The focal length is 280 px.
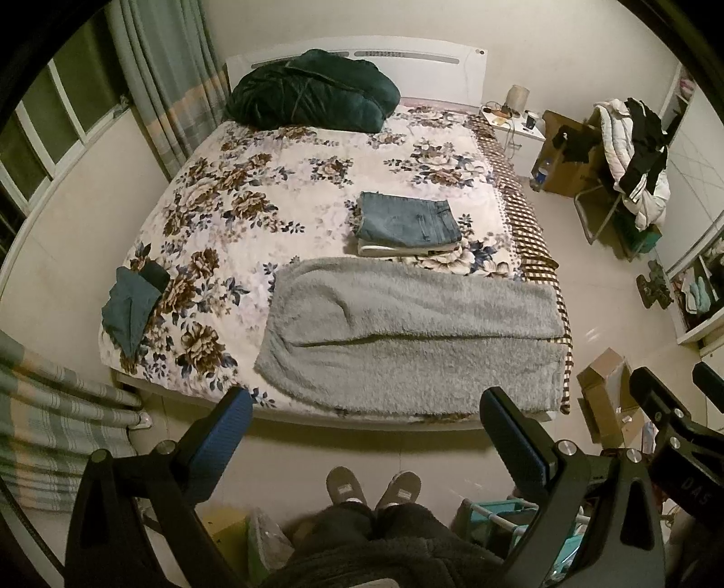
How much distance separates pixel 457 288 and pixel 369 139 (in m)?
0.91

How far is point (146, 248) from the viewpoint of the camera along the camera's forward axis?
901mm

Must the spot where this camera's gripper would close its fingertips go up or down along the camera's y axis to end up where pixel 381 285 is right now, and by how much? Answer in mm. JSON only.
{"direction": "up", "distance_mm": 99}

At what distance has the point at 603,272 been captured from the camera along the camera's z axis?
1.49 m

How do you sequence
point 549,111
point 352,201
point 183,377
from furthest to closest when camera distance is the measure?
point 549,111 > point 352,201 > point 183,377

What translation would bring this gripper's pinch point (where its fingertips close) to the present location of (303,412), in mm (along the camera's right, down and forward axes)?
(-170, 251, 573)

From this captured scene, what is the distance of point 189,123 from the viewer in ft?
4.02

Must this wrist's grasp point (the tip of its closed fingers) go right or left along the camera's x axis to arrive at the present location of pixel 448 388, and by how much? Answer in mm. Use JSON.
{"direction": "right", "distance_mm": 222}

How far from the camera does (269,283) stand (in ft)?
2.70

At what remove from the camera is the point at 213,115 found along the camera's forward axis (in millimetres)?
1421

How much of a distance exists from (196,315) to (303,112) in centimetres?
113.5

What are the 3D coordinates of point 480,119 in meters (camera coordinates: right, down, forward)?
(0.743, -1.219, 1.383)

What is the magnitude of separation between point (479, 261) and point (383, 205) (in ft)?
1.19

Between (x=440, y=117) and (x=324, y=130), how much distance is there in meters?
0.72

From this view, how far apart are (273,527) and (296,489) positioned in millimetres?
222

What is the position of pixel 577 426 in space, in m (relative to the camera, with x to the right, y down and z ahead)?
(1.114, 0.627, 1.044)

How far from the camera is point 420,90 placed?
4.844 feet

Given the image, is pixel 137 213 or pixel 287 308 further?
pixel 137 213

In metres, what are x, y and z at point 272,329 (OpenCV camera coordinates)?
(-0.266, 0.064, 0.760)

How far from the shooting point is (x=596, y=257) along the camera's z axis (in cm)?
154.9

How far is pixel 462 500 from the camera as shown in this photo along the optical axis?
0.93 metres

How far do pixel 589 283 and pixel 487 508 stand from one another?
155.7 centimetres

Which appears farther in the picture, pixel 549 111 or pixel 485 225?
pixel 549 111

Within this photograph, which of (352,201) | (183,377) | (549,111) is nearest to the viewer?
(183,377)

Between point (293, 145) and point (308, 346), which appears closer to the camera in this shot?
point (308, 346)

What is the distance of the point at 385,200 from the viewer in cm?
87.0

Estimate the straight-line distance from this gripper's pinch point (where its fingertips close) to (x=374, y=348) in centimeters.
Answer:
62.1
